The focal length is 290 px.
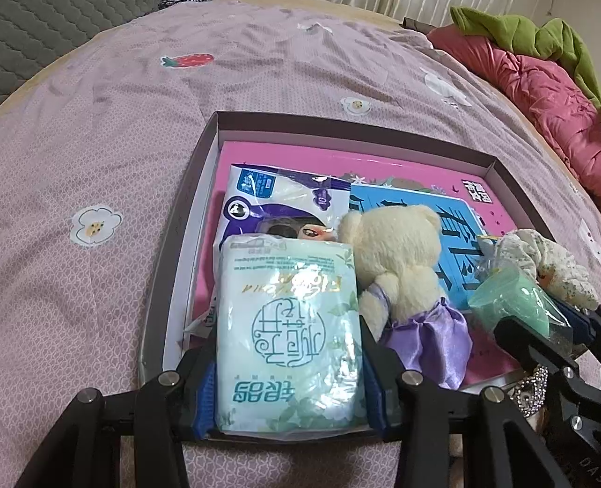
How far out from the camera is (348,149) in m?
0.25

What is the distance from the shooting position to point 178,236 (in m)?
0.14

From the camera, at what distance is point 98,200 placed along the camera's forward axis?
0.16m

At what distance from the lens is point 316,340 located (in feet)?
0.31

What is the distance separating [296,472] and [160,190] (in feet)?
0.63

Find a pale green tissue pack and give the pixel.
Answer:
(290, 320)

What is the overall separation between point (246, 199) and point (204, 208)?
0.128ft

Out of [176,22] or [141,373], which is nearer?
[141,373]

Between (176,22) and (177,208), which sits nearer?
(177,208)

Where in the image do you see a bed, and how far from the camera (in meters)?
[61, 165], 0.173 meters

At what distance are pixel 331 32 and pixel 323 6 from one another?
2.373 ft

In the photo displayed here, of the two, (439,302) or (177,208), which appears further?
(177,208)

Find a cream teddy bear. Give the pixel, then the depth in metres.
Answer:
(393,250), 0.132 metres

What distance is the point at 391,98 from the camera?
0.33 meters

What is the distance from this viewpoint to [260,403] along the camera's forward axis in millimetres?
80

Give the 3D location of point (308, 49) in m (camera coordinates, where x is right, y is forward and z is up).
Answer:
(0.015, 0.397, 0.321)

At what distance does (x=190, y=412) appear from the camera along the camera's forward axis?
2.61 inches

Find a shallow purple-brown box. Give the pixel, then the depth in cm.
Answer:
[342, 123], 23.9 cm

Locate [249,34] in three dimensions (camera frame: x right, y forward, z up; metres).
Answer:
(-0.088, 0.407, 0.374)

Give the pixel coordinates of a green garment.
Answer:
(529, 30)

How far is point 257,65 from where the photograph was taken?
32.9cm

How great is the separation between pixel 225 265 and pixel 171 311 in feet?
0.15

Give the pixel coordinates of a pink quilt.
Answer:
(585, 147)
